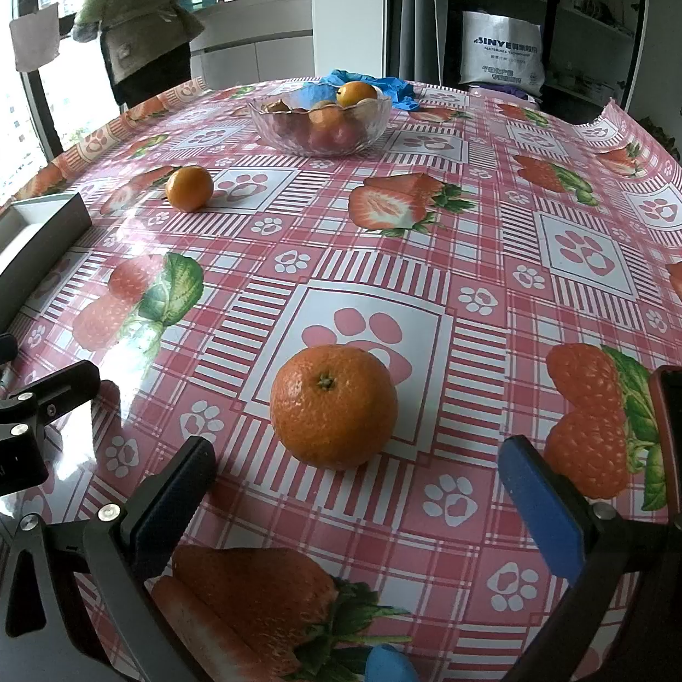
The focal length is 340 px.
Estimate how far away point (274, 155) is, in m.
0.259
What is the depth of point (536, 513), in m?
0.075
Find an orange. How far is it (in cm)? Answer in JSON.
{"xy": [334, 406], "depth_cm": 9.1}
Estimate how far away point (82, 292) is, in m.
0.165
